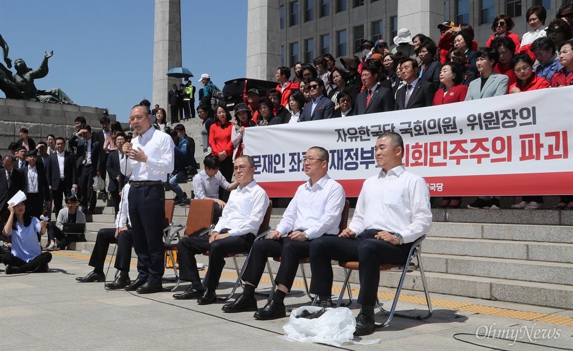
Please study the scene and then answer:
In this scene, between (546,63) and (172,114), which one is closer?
(546,63)

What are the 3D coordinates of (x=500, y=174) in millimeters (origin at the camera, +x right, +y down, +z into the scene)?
(2681, -7, 7805)

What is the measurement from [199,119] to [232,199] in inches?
618

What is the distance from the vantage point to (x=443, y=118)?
850 centimetres

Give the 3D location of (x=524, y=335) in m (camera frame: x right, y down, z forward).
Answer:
(1.96, 1.32, 5.14)

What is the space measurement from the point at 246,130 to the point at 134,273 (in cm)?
343

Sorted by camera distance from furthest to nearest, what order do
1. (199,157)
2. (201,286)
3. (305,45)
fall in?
(305,45) > (199,157) > (201,286)

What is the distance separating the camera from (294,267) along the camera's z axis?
20.5 ft

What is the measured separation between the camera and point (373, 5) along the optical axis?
42219 millimetres

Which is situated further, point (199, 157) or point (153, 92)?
point (153, 92)

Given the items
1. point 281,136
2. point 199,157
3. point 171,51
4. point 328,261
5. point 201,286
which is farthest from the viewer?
point 171,51

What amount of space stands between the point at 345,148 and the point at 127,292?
395cm

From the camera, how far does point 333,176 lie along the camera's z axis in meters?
9.85

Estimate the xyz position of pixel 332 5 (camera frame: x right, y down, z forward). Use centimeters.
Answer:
(335, -1238, 4531)

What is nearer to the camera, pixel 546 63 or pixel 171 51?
pixel 546 63

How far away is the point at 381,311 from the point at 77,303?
3.38 m

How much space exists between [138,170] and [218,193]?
3287mm

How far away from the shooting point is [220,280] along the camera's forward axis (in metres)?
9.14

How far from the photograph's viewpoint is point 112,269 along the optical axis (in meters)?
10.5

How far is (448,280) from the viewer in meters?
7.15

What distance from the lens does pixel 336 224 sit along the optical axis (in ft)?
21.9

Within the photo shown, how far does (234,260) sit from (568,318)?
387cm

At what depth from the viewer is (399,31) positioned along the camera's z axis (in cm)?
1448
